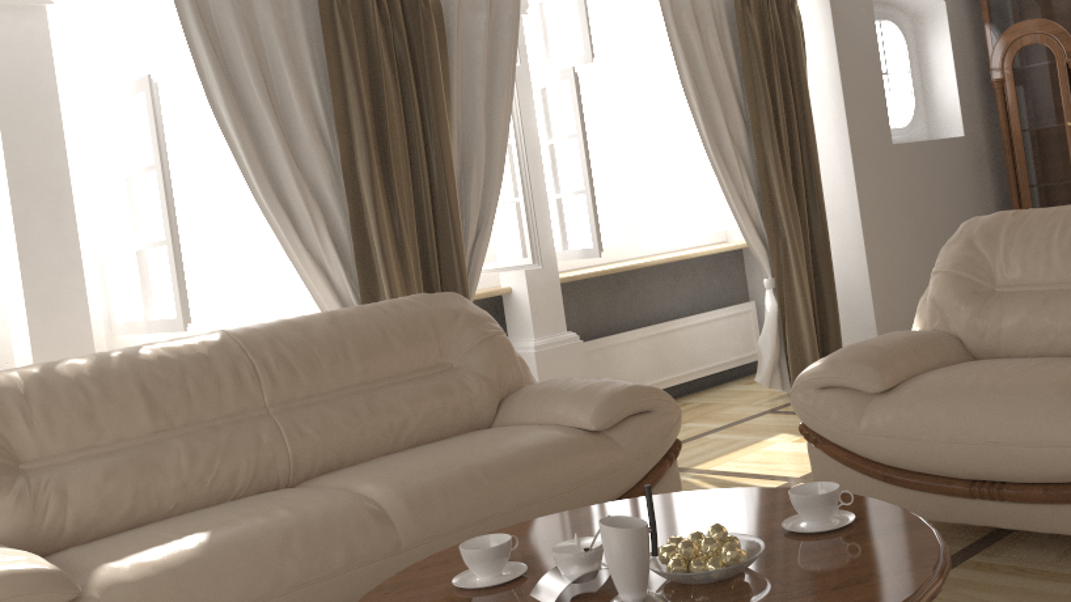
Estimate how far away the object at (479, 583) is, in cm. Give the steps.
Edge pixels: (451, 583), (527, 567)
True span ≈ 15.4 cm
Apparent span = sqrt((527 - 451)^2 + (583 - 567)^2) = 78 px
Focal length ≈ 1160 px
Distance = focal length * true span / apparent span = 1160 * 15.4 / 78 = 229.0 cm
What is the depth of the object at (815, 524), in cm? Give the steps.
Edge pixels: (782, 526), (855, 518)
True span ≈ 15.1 cm
Apparent span = sqrt((855 - 782)^2 + (526 - 518)^2) = 73 px
Distance = focal length * true span / apparent span = 1160 * 15.1 / 73 = 239.9 cm
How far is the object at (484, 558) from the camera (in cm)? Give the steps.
Edge pixels: (459, 545), (516, 545)
True span ≈ 11.3 cm
Apparent span = 516 - 459 = 57 px
Distance = focal length * true span / apparent span = 1160 * 11.3 / 57 = 230.0 cm
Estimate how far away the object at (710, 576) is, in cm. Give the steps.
Edge pixels: (652, 572), (762, 540)
True span ≈ 21.5 cm
Apparent span = sqrt((762 - 652)^2 + (572 - 540)^2) = 115 px
Distance = focal length * true span / apparent span = 1160 * 21.5 / 115 = 216.9 cm
